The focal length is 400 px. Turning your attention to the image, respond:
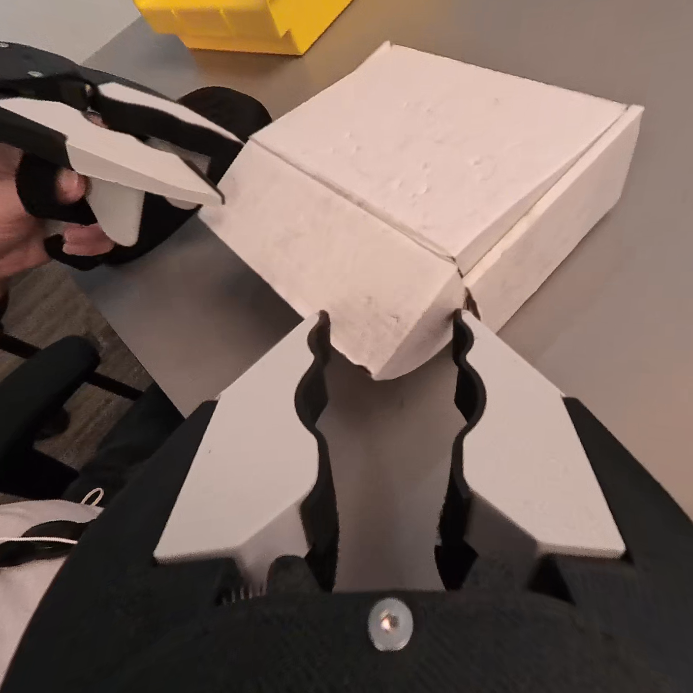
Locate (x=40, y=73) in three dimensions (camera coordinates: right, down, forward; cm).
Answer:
(-15.1, -13.8, 22.3)

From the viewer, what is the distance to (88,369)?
50.0cm

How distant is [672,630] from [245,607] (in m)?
0.057

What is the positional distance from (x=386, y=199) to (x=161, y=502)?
0.130 meters

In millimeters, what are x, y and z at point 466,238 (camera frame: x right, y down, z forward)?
(43, -38, 135)

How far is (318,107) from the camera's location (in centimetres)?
21.4

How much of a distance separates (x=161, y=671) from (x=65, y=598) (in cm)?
2.2

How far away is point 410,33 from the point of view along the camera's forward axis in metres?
0.338

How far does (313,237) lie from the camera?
0.564 ft

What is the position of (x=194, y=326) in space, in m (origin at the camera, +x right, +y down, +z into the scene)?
(-0.094, -0.013, 0.271)

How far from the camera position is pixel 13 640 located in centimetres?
23.0

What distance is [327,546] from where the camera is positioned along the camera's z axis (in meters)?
0.174

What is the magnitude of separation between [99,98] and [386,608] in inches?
11.56

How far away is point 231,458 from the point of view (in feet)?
0.267

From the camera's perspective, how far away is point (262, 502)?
2.84 inches

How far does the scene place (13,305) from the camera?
6.236ft
